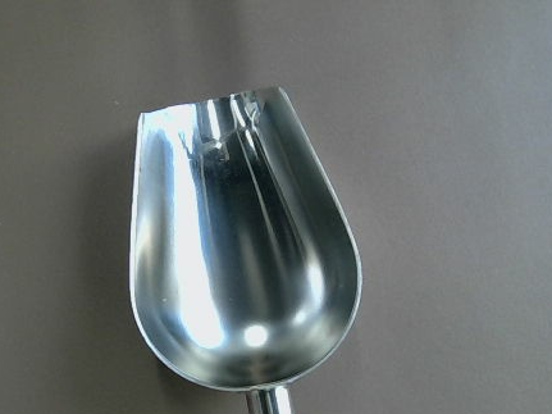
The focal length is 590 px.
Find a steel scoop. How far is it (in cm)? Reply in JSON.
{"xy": [252, 196], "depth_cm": 26.4}
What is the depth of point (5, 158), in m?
0.297
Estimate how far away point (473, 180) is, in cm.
28.5
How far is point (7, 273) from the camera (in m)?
0.292
